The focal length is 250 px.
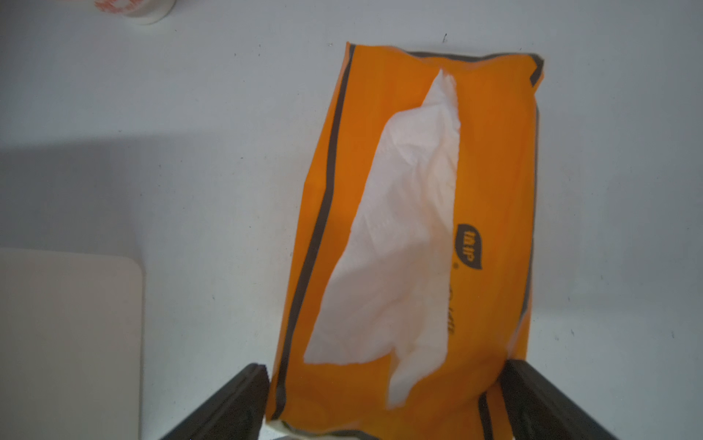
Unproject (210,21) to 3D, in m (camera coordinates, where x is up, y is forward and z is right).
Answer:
(0.158, 0.200, -0.128)

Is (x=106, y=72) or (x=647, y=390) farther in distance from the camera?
(x=106, y=72)

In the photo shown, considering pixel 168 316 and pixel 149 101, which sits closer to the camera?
pixel 168 316

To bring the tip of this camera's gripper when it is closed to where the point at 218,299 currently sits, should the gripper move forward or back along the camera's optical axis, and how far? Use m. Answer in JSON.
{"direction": "forward", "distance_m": 0.072}

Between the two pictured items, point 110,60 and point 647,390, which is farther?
point 110,60

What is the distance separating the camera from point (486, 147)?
9.7 centimetres

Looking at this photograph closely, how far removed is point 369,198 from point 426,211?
2.1 cm

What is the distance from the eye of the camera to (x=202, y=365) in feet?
0.530

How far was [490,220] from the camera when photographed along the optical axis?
0.089 meters

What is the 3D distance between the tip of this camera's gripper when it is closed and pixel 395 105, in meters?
0.102

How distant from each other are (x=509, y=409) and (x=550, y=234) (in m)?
0.124

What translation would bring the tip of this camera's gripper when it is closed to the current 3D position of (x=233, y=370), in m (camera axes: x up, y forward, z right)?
(-0.035, 0.065, -0.089)

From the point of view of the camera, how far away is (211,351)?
16.3 cm

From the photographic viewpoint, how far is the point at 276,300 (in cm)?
16.6

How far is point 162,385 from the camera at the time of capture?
16.0 centimetres

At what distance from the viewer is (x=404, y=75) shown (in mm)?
110

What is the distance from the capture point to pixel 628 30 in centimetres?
18.5

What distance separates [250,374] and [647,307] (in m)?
0.233

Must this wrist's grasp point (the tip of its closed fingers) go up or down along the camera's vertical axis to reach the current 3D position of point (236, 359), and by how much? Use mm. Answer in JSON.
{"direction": "down", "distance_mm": 30}

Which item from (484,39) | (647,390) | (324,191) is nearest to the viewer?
(324,191)

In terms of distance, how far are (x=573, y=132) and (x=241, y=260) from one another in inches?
9.84

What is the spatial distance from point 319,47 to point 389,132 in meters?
0.142

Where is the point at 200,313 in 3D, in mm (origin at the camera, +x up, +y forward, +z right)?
(-54, 167, -114)

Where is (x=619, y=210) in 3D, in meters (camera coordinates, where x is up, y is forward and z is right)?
(0.012, 0.167, 0.172)

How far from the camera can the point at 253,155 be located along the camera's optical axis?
182 millimetres

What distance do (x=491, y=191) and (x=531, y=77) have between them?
0.185ft

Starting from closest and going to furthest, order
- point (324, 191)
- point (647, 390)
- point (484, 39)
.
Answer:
point (324, 191)
point (647, 390)
point (484, 39)
